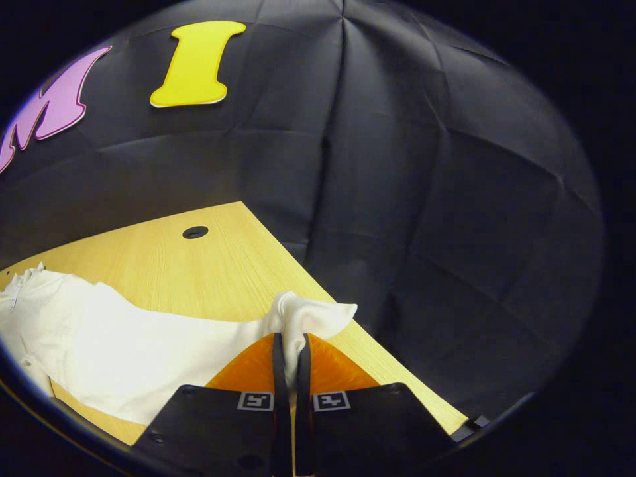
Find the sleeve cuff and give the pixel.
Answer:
[311,318]

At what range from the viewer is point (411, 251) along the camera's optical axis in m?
0.473

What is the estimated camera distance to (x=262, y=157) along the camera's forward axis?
480 millimetres

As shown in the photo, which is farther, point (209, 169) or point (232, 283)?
point (209, 169)

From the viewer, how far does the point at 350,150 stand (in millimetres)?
473

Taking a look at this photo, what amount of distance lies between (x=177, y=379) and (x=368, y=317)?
1.926 ft

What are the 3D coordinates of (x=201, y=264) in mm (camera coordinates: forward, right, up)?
(282, -173, -45)

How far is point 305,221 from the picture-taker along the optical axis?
60.7 cm

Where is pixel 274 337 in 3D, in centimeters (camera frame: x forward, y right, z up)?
(11.4, -2.4, -6.8)

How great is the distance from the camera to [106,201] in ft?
0.954

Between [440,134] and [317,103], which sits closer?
[440,134]

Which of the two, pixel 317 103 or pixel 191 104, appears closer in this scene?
pixel 191 104

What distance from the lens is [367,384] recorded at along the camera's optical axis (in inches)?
2.66

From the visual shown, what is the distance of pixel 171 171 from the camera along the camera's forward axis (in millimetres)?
373

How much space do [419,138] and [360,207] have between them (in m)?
0.244

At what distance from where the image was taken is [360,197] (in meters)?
0.507

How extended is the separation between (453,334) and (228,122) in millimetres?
779

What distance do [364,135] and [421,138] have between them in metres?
0.138
